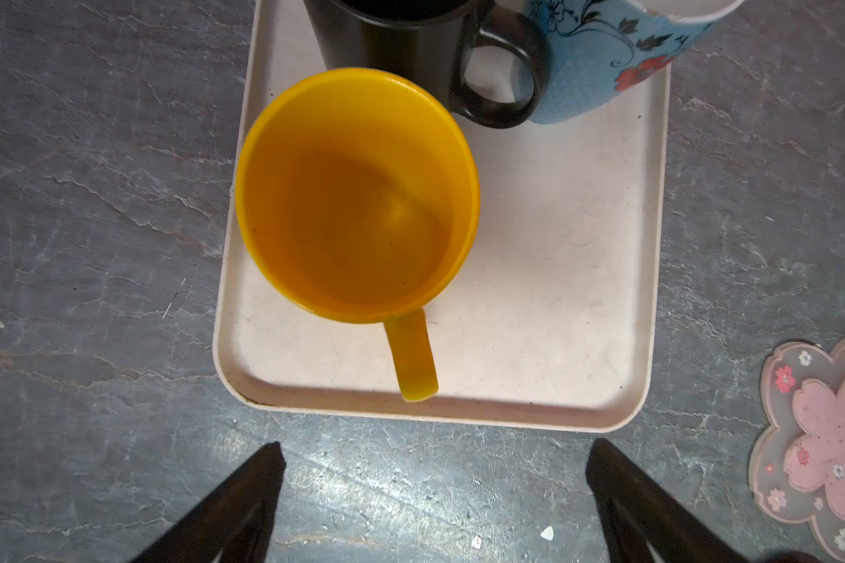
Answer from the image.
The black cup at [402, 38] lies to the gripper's left.
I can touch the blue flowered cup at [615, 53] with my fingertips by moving 78 mm to the right, 105 mm up and 98 mm forward.
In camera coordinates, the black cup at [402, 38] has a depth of 119 mm.
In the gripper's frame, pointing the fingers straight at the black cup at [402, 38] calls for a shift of 10 mm to the left and 108 mm up.
